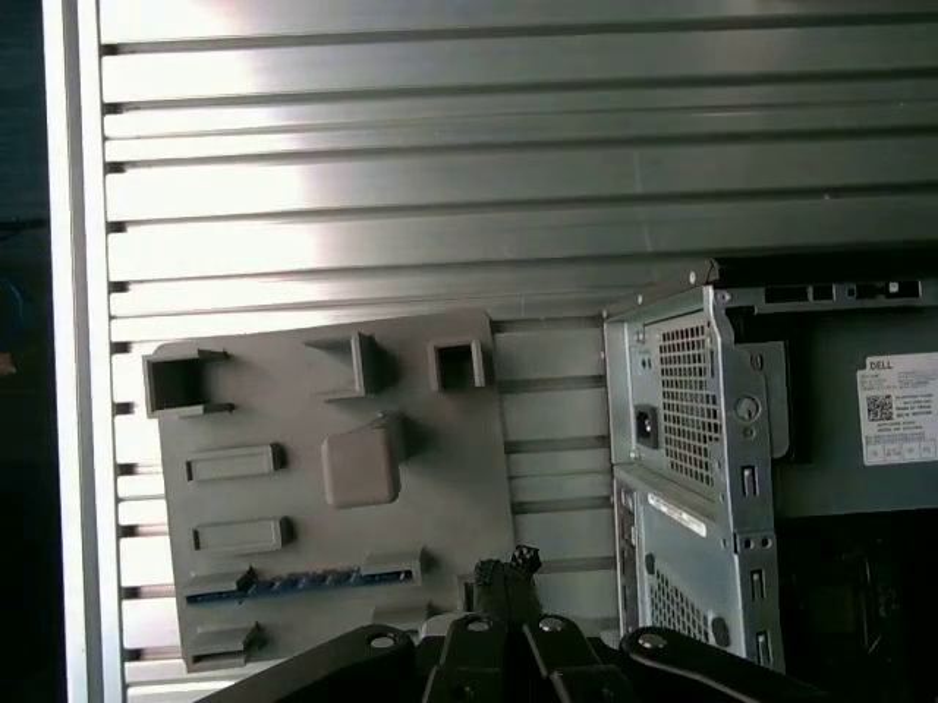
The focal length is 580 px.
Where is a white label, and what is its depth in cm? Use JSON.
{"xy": [897, 387], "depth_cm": 22.7}
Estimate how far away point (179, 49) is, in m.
0.385
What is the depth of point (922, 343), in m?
0.227
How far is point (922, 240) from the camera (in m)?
0.388
